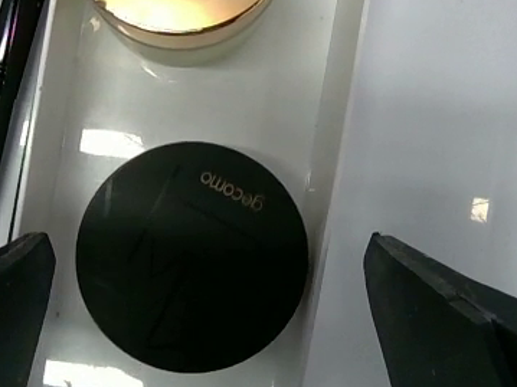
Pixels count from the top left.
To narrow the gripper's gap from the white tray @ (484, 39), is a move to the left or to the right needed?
right
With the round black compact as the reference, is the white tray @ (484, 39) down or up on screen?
up
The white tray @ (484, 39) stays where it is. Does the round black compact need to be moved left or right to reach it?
right
